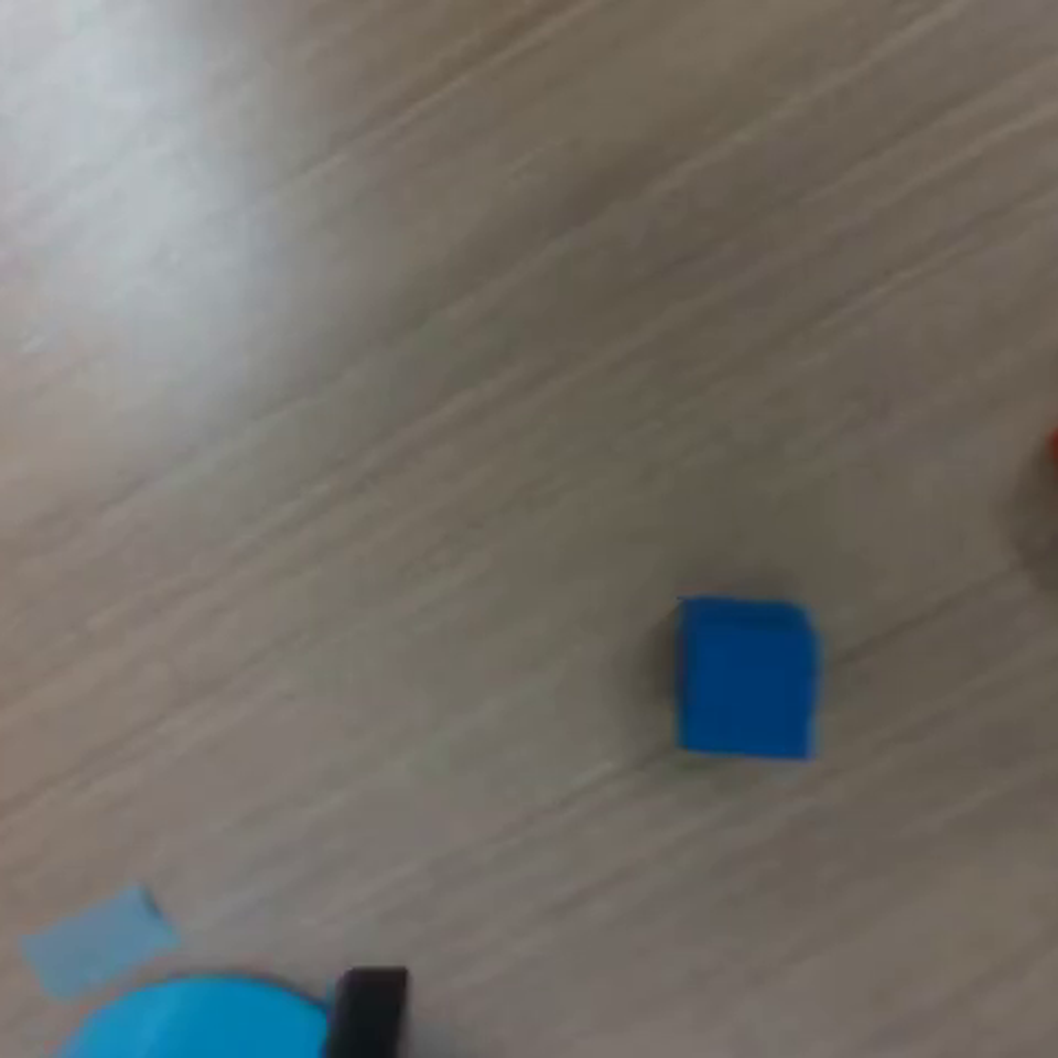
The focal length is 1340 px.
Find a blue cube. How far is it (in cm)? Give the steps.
Location: (748, 666)
Edges: (741, 754), (751, 602)
Span in the image = sqrt((751 - 741)^2 + (754 - 602)^2) = 152 px
Physical span ≈ 3.2 cm
Depth = focal length * physical span / span in the image = 1340 * 3.2 / 152 = 28.2 cm
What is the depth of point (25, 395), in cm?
28.3
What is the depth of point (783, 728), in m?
0.260
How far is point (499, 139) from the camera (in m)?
0.270
